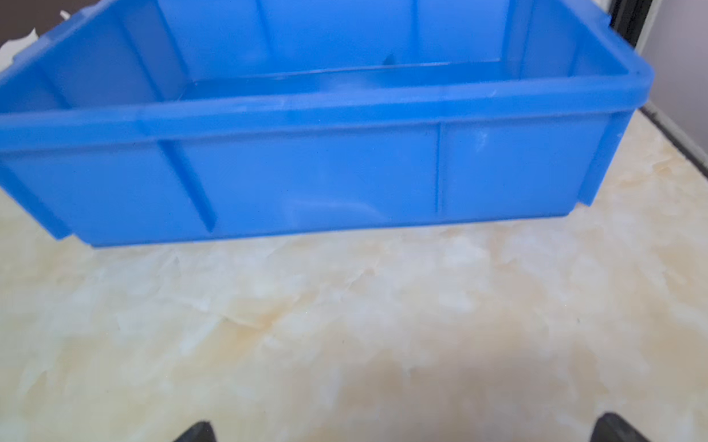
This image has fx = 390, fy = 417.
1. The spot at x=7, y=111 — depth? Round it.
25 cm
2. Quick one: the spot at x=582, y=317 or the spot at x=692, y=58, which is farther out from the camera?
the spot at x=692, y=58
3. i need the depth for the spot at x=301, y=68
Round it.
42 cm
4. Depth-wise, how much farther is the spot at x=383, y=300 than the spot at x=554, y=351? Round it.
4 cm
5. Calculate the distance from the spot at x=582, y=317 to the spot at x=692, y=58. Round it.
31 cm
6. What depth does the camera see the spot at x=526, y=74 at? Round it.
32 cm
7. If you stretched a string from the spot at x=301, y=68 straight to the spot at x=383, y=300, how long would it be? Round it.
28 cm
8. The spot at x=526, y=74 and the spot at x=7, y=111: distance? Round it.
36 cm
